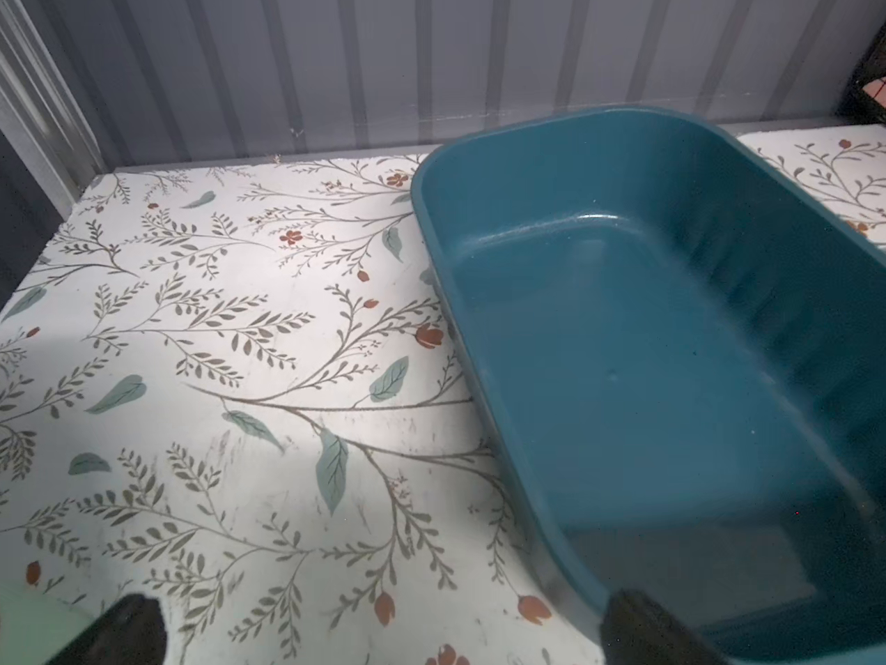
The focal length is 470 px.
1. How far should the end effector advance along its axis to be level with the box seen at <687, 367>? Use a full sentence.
The approach-axis offset between the TCP and the box seen at <687, 367> is 14.0 cm.
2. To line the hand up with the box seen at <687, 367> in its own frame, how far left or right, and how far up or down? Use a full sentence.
Move the gripper 15.3 cm to the right and 2.4 cm down.
